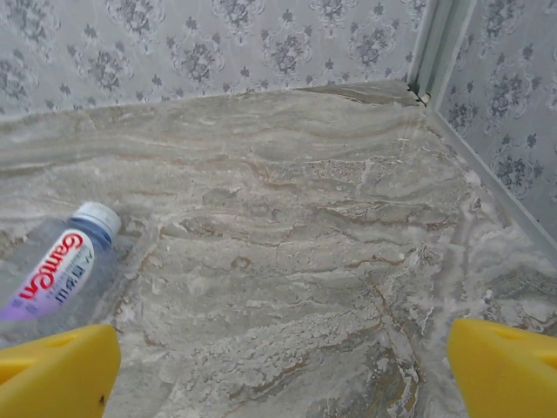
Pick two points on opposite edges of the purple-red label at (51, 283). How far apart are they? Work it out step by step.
True span ≈ 2.5 cm
Edges: (34, 269), (69, 298)
Apparent span = sqrt((69 - 34)^2 + (298 - 269)^2) = 45 px
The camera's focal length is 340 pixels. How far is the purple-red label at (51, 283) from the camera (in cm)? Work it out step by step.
Depth = focal length * true span / apparent span = 340 * 2.5 / 45 = 18.9 cm
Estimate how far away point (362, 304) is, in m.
0.235
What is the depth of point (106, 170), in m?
0.342
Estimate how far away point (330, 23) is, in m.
0.424
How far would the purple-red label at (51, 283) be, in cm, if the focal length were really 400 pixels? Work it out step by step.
Depth = focal length * true span / apparent span = 400 * 2.5 / 45 = 22.2 cm
